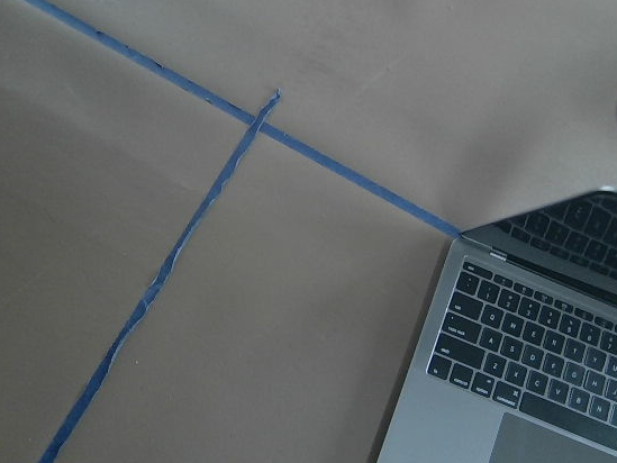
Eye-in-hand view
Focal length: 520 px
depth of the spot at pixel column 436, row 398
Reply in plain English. It's about 0.427 metres away.
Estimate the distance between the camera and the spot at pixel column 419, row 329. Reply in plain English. Looks like 0.441 metres.
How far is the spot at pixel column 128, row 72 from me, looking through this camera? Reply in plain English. The depth is 0.460 metres.
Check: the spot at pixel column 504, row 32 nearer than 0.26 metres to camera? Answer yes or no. no
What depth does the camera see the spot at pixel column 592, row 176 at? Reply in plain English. Somewhere near 0.487 metres.
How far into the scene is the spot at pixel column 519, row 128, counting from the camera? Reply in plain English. Around 0.489 metres.
